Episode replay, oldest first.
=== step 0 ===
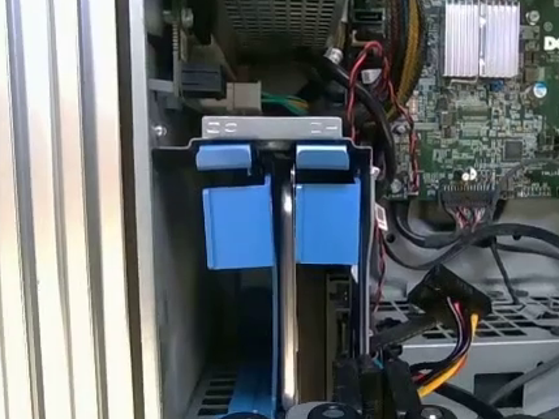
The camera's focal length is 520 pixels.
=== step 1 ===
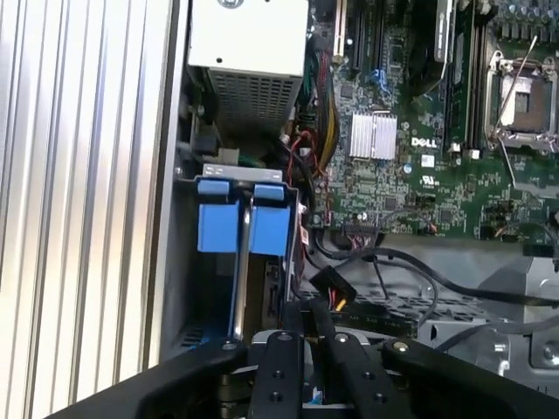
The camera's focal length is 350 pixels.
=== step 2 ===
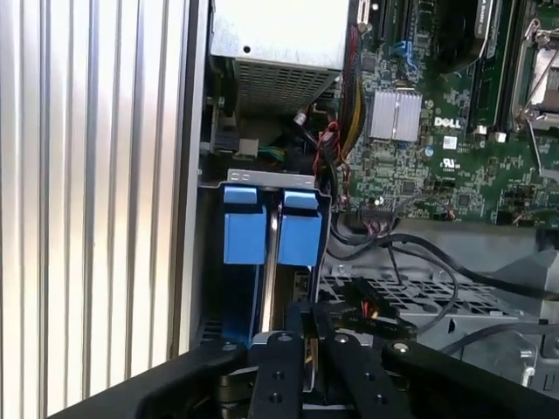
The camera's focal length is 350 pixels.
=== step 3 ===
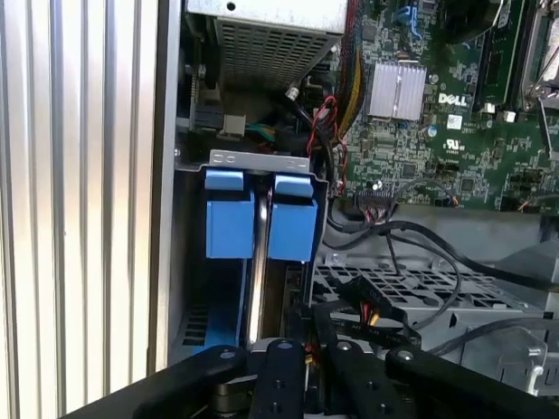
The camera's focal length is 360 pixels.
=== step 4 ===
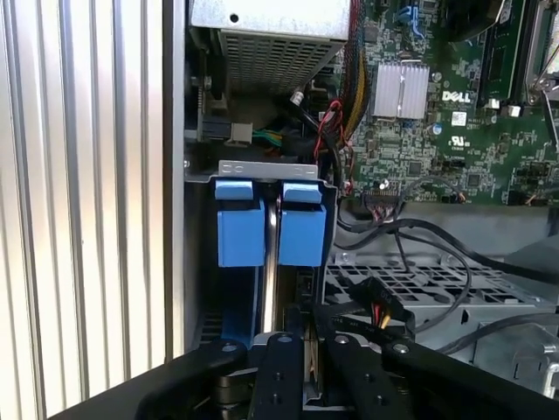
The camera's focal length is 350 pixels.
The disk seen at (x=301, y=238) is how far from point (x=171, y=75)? 3.4in
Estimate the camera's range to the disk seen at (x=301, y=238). 6.3in
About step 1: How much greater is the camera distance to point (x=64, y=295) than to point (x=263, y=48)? 6.0in
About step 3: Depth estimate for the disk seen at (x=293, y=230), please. 6.5in
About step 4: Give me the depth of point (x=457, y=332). 9.7in
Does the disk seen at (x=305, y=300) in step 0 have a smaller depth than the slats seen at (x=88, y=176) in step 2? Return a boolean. True
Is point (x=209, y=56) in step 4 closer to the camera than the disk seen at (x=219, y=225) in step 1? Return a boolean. True
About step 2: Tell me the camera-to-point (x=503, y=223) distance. 13.3in
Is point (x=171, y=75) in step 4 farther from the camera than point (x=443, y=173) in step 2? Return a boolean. False
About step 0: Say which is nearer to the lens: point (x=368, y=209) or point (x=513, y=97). Point (x=368, y=209)
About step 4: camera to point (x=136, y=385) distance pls 3.4in
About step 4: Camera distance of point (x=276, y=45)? 5.8in
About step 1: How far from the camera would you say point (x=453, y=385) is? 3.5in
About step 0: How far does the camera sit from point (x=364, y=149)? 6.5in
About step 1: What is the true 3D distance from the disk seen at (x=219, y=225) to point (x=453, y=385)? 5.3in
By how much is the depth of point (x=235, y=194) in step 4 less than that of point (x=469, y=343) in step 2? 3.7in
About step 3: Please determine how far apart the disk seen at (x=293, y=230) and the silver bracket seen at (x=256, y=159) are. 1.4in
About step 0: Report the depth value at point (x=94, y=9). 12.7in
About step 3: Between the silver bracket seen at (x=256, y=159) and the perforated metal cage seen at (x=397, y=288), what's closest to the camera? The silver bracket
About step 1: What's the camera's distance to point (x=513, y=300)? 10.6in
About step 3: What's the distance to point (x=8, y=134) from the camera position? 11.3in
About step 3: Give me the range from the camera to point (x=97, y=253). 12.3in
